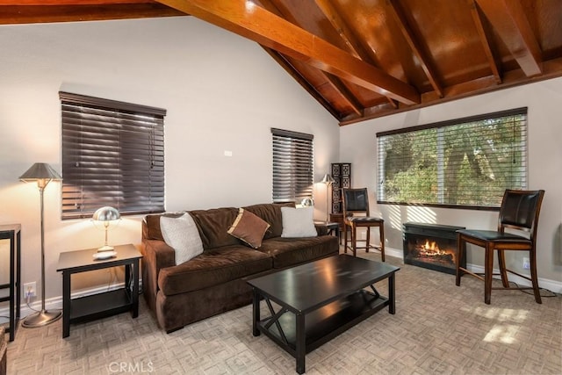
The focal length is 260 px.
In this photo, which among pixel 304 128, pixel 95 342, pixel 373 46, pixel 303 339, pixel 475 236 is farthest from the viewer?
pixel 304 128

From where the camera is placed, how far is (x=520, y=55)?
2.64m

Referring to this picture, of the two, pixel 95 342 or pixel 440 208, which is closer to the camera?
pixel 95 342

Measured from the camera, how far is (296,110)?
4441 mm

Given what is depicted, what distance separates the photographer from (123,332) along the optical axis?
6.89 ft

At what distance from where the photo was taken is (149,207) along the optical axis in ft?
9.68

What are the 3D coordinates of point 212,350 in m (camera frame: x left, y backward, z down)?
(0.50, -1.87, 1.18)

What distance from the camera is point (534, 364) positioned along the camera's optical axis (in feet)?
5.56

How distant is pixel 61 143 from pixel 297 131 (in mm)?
3136

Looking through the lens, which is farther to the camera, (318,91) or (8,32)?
(318,91)

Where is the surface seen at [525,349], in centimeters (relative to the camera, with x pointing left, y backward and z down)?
(-175, -185, 116)

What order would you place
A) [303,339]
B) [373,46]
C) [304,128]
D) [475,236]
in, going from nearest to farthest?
[303,339] < [475,236] < [373,46] < [304,128]

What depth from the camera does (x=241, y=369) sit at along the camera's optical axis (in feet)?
5.50

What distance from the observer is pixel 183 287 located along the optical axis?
7.00ft

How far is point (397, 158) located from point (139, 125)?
3.80 metres

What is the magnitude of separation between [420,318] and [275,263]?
1431 millimetres

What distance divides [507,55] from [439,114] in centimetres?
97

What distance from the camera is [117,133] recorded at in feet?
9.02

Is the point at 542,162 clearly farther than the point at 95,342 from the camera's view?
Yes

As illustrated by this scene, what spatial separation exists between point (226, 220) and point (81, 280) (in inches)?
60.5

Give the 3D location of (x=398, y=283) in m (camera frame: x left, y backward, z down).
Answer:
(-1.41, -3.11, 1.15)

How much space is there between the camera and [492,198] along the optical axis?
3.33 metres

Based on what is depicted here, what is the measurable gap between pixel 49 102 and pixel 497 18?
4.09 m
